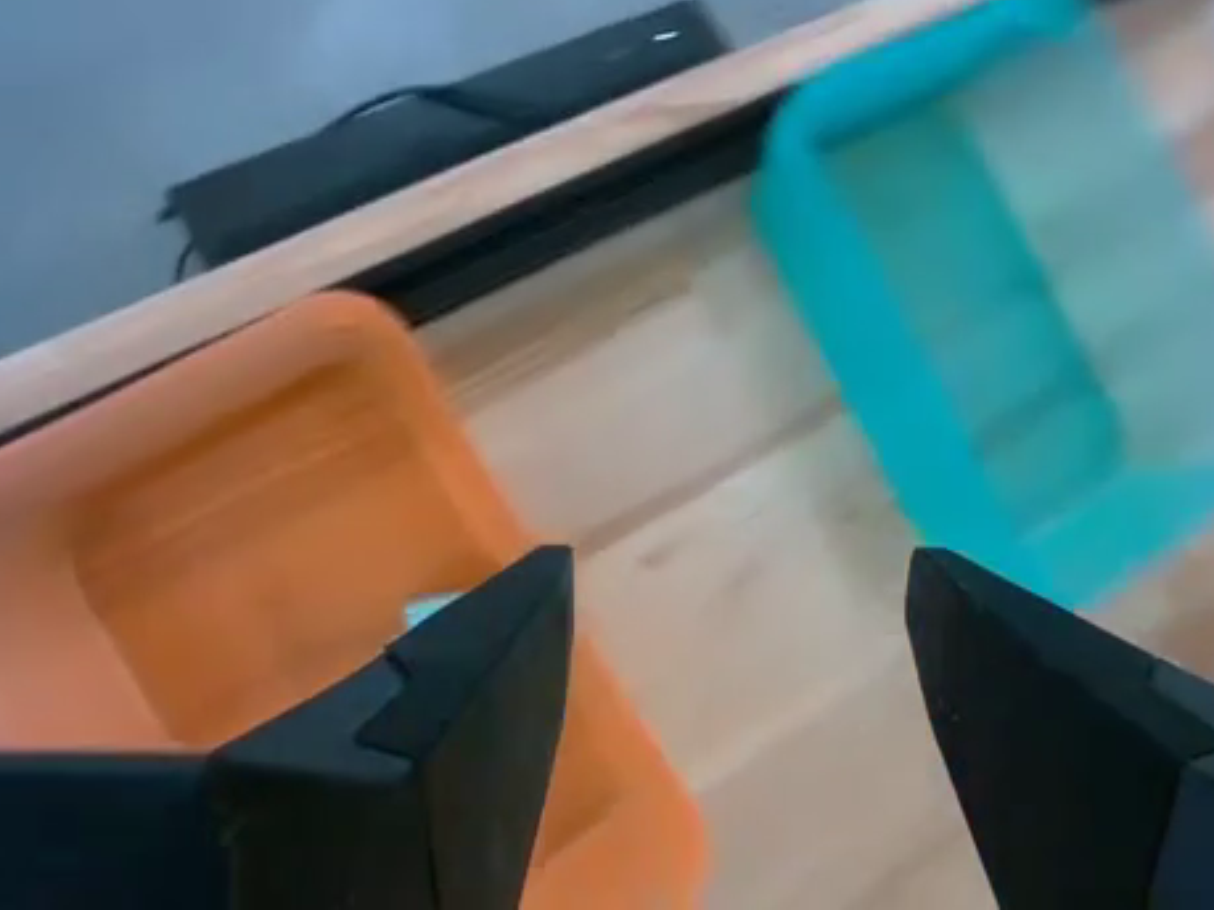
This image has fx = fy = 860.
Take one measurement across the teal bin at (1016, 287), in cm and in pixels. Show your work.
Physical size: about 13.7 cm
Edges: (843, 397), (1196, 209)
Apparent size = sqrt((1196 - 843)^2 + (397 - 209)^2) = 400 px
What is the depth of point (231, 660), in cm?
26.2
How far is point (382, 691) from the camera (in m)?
0.067
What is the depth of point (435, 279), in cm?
27.7
